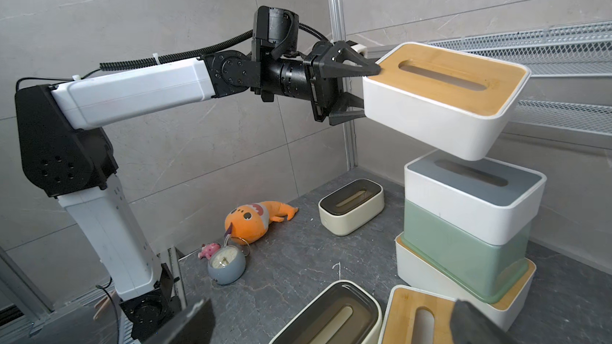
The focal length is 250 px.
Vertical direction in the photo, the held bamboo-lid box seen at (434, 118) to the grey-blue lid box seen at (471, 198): down.
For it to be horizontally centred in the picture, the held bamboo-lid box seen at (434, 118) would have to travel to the left.
